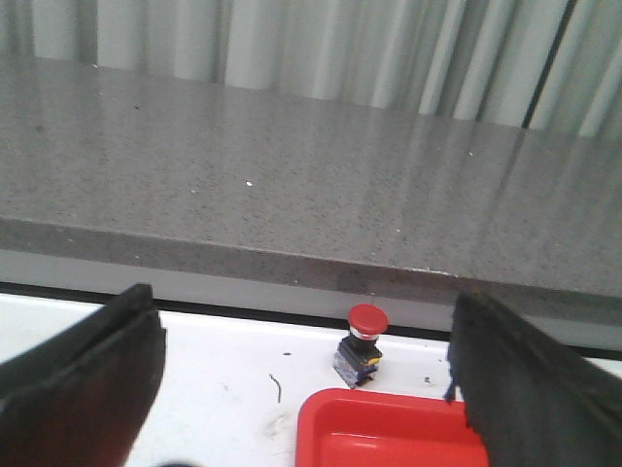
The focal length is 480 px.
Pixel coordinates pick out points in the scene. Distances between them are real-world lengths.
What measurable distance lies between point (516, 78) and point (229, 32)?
63.5 cm

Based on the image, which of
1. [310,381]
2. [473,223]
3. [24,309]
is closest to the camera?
[310,381]

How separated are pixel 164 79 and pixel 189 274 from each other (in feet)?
2.188

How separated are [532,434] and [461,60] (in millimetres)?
1085

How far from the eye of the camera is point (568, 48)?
3.315ft

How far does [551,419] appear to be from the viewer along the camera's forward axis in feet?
0.245

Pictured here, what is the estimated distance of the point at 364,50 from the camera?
105.2 centimetres

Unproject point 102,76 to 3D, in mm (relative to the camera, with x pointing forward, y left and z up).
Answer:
(991, 432, 279)

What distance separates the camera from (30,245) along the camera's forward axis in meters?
0.497

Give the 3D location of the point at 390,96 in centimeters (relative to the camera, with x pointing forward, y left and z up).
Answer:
(107.2, -17.6, 25.8)

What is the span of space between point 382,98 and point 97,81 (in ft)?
1.957

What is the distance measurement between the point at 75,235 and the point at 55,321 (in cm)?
9.2

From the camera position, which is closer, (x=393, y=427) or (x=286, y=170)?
(x=393, y=427)

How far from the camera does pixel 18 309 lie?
19.83 inches

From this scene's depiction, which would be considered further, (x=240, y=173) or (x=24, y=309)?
(x=240, y=173)

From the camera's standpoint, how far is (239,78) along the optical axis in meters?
1.067

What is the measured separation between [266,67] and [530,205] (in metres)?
0.638

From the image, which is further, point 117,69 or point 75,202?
point 117,69

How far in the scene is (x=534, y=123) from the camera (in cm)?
110.0

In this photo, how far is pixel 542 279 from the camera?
0.518 meters

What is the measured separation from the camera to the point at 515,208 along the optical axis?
676mm

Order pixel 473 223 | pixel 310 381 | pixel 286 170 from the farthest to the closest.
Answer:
1. pixel 286 170
2. pixel 473 223
3. pixel 310 381

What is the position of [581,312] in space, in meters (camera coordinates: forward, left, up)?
(0.520, -0.292, -0.109)
